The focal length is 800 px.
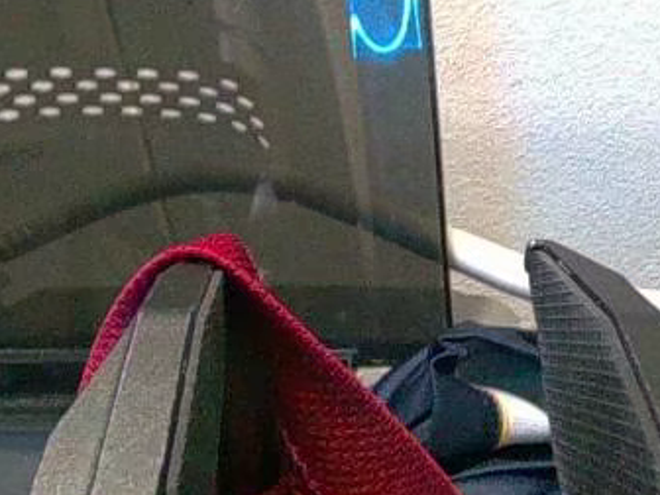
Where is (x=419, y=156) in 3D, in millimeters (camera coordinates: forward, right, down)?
(337, 38, -39)

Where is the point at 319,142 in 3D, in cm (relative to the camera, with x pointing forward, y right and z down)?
(35.0, -0.5, -4.7)

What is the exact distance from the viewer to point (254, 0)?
1.114ft

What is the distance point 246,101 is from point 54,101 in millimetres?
100

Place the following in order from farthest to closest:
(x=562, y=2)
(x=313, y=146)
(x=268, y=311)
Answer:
(x=562, y=2)
(x=313, y=146)
(x=268, y=311)

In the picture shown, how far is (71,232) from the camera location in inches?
15.64

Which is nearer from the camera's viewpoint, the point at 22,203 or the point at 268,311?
the point at 268,311

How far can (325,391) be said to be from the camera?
0.101 meters

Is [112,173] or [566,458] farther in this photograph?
[112,173]

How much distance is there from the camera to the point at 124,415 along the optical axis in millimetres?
77

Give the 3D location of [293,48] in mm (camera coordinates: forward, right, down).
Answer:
(341, -16, -88)

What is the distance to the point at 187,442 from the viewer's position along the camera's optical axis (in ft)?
0.255

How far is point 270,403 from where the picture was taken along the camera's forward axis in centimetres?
10.2

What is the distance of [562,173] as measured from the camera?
51.4 centimetres

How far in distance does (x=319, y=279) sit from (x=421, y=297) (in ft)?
0.157

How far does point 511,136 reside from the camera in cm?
51.4

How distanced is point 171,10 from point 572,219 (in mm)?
296

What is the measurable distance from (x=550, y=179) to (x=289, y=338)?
44.5 centimetres

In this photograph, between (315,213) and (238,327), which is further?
(315,213)

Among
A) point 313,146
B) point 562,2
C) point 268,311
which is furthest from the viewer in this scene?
point 562,2

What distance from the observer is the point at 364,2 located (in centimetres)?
33.0

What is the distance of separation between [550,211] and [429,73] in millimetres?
219
